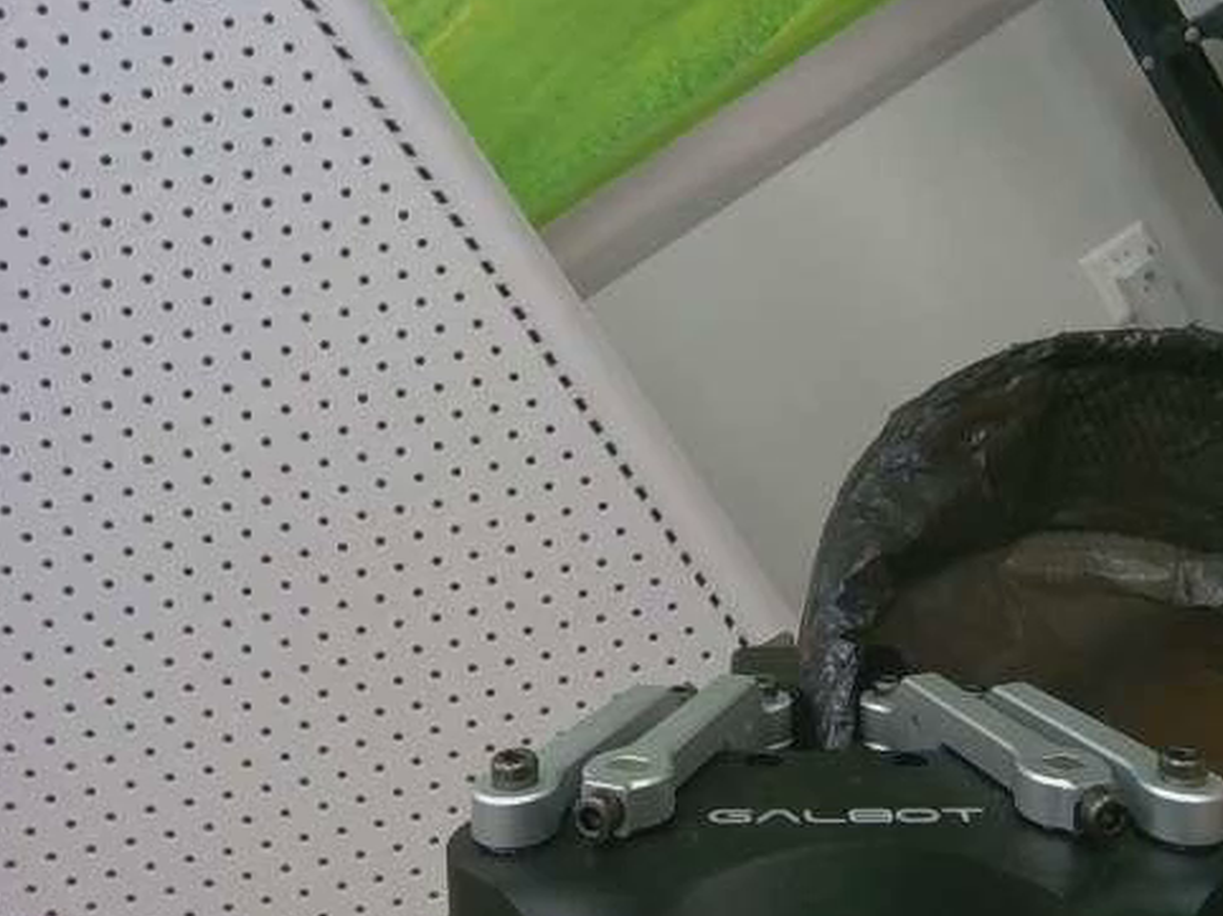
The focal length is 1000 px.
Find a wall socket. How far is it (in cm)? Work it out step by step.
Pixel: (1132, 282)
Edges: (1104, 304), (1169, 270)
Span in the image = sqrt((1169 - 1104)**2 + (304 - 270)**2) = 73 px
Actual span ~ 7.3 cm
Distance from the camera = focal length * actual span / span in the image = 1000 * 7.3 / 73 = 100.0 cm
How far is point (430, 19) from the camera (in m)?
0.977
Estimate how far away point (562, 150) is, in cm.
100.2
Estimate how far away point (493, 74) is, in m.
0.989
